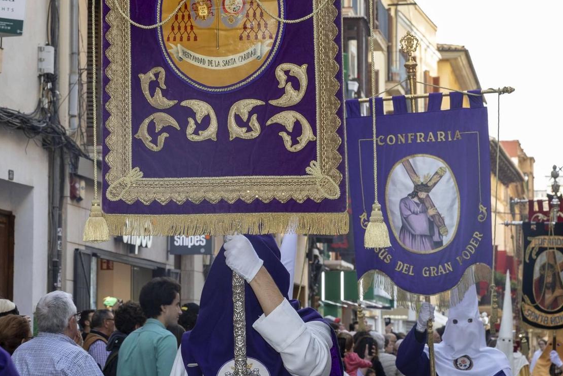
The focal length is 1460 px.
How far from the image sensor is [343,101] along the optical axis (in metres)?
6.36

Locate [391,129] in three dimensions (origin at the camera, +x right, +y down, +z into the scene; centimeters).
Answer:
(90, -48, 1200)

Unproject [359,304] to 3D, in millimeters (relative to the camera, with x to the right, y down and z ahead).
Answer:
(1861, 2772, 34998)

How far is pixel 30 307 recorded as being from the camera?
17781 millimetres

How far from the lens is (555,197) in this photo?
20540 mm

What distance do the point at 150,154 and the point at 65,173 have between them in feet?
42.0

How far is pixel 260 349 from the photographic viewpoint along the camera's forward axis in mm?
6230

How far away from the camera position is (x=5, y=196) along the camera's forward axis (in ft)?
58.5

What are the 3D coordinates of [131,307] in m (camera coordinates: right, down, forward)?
(-1.08, 0.86, 10.51)

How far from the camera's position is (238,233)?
245 inches

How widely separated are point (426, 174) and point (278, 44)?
5.57 meters

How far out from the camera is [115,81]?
6514mm

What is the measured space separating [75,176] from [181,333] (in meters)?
8.63

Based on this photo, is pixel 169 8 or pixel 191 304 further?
pixel 191 304

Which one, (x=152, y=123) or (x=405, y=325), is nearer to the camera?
(x=152, y=123)

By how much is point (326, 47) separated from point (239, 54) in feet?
1.26

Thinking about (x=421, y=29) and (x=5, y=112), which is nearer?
(x=5, y=112)

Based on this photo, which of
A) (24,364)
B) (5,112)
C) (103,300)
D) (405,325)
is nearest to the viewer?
(24,364)

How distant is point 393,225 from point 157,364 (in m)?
2.70

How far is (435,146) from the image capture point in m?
11.9

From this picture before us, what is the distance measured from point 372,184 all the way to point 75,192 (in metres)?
8.17

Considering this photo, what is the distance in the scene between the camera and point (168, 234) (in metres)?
6.39

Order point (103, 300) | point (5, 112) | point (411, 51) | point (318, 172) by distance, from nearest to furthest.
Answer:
point (318, 172), point (411, 51), point (5, 112), point (103, 300)
